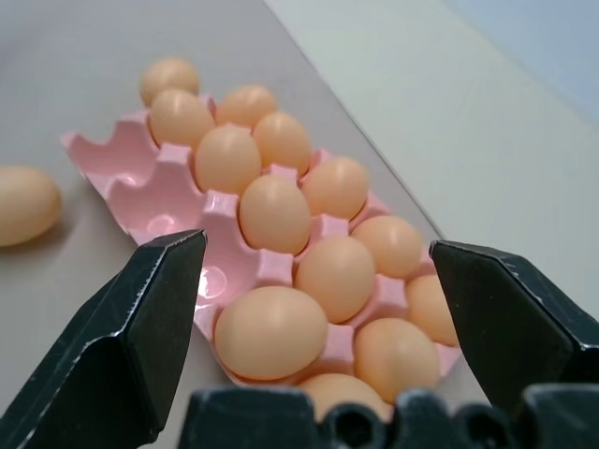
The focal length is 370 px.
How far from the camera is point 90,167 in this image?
0.217m

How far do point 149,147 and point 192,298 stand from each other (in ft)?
0.562

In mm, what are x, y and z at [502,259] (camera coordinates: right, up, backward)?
(42, -7, -74)

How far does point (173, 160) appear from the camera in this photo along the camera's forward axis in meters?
0.211

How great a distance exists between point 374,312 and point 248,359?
0.073 metres

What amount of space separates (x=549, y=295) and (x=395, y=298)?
0.436 feet

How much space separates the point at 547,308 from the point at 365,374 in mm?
117

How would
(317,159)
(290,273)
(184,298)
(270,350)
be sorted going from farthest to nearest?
1. (317,159)
2. (290,273)
3. (270,350)
4. (184,298)

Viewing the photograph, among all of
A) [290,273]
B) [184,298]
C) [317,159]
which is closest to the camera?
[184,298]

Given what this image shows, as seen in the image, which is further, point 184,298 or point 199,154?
point 199,154

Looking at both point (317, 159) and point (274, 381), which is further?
point (317, 159)

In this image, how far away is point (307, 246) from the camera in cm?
20.9

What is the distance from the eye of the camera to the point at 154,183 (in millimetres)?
209

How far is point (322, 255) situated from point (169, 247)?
11.7 centimetres

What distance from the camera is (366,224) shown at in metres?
0.220

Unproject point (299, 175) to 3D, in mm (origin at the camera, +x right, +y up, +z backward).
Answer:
(3, 32, -248)

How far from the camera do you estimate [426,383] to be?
166 millimetres

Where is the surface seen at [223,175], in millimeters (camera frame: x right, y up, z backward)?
(-40, 27, -209)

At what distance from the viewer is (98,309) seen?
0.060 m

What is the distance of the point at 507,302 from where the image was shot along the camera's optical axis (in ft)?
0.229

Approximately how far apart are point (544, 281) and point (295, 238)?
0.137 m

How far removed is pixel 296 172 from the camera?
0.759ft
